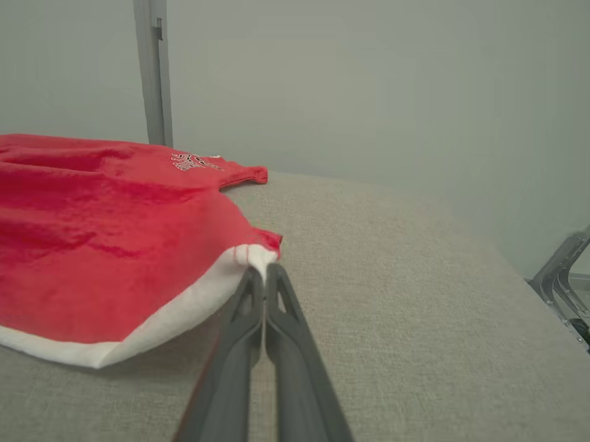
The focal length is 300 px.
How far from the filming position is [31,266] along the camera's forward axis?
0.175 meters

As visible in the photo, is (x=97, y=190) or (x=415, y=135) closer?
(x=97, y=190)

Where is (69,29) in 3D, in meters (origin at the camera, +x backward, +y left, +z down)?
(-0.550, 0.430, -0.371)

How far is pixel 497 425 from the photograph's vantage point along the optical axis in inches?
6.81

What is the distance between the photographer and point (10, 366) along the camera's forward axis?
0.130 metres

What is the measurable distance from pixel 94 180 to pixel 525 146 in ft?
2.579

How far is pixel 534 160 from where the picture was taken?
0.697m

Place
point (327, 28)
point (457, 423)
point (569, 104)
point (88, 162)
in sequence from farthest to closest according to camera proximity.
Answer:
point (569, 104), point (327, 28), point (88, 162), point (457, 423)

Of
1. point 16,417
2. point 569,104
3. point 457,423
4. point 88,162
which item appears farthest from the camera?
point 569,104

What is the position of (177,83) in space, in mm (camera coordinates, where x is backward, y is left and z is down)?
(-610, 237, -279)

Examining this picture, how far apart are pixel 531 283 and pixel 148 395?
1003 mm

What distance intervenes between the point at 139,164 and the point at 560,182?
85.0 cm

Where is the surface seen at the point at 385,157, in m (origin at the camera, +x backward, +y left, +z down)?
(-0.698, -0.194, -0.136)

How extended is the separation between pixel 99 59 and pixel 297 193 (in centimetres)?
53.9

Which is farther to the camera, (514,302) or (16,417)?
(514,302)

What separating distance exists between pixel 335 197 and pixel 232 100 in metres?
0.381

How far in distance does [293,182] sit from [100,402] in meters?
0.306

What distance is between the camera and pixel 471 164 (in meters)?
0.705

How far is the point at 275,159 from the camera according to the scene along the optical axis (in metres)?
0.697

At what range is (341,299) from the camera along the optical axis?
222 mm

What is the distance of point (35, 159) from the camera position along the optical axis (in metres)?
0.239

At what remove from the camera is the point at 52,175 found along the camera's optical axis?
8.92 inches

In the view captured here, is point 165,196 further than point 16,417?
Yes
